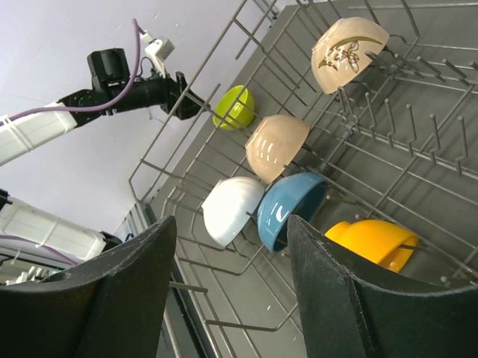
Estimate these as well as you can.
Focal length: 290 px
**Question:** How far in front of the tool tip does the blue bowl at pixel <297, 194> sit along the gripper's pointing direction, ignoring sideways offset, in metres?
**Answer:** Roughly 0.123m.

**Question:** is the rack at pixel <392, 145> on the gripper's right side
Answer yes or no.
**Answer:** Yes.

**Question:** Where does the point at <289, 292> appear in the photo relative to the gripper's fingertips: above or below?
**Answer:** In the photo, the point at <289, 292> is below the gripper's fingertips.

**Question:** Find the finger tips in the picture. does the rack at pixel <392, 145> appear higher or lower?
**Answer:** In the picture, the rack at pixel <392, 145> appears higher than the finger tips.

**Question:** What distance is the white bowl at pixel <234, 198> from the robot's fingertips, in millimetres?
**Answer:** Distance is 279mm.

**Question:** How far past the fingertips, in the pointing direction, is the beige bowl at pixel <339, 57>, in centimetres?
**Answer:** It's 30.9cm.

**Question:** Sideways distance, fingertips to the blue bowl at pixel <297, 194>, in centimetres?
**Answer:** Roughly 7.1cm to the right.

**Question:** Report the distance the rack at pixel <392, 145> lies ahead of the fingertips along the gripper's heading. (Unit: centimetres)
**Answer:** Still 19.8cm.

